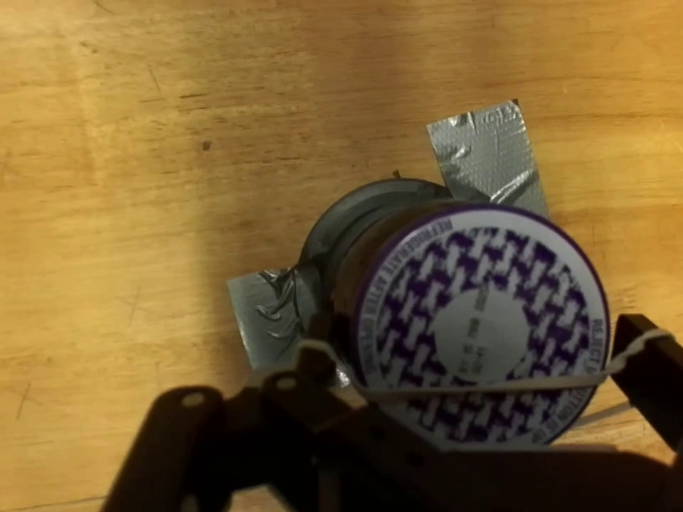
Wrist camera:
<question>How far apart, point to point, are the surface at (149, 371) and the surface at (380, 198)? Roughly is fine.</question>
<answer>138 mm</answer>
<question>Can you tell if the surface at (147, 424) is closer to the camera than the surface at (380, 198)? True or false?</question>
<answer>True</answer>
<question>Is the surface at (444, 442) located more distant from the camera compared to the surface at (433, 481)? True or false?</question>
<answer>True</answer>
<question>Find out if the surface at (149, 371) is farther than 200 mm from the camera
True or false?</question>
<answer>True</answer>
